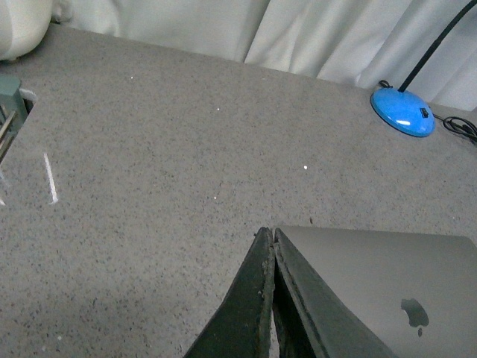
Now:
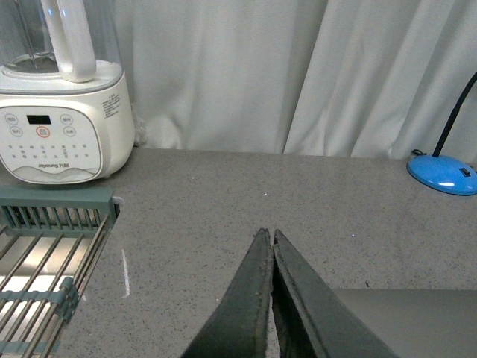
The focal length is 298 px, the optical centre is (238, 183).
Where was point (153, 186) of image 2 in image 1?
[78, 82]
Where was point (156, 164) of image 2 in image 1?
[85, 52]
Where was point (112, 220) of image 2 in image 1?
[22, 118]
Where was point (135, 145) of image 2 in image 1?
[54, 21]
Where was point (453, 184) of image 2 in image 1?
[409, 123]
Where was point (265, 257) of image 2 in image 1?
on the gripper
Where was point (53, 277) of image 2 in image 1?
out of view
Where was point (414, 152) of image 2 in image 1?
[380, 83]
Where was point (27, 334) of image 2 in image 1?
out of view
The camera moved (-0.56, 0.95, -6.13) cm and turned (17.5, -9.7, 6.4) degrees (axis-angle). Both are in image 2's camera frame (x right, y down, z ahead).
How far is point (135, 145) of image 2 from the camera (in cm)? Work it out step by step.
Same point in image 1: (54, 21)
Lens distortion: small
Corrected for the turn = (54, 21) rotated by (-17.5, 9.7, -6.4) degrees = (122, 148)
Disparity in x = 122 - 135 = -13 px
Pixels from centre = 122 - 238 = -116 px
Depth = (focal length × move right - pixels from centre × move ahead) / disparity = (298 × (-0.56) - (-116) × (-6.13)) / (-13) = (-166.88 - 711.08) / (-13) = -877.96 / (-13) = 67.5 cm
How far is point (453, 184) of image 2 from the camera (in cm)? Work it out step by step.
Same point in image 1: (409, 123)
Lens distortion: small
Corrected for the turn = (409, 123) rotated by (-17.5, 9.7, -6.4) degrees = (475, 190)
Disparity in x = 475 - 453 = 22 px
Pixels from centre = 475 - 238 = 237 px
Depth = (focal length × move right - pixels from centre × move ahead) / disparity = (298 × (-0.56) - 237 × (-6.13)) / 22 = (-166.88 - (-1452.81)) / 22 = 1285.93 / 22 = 58.5 cm
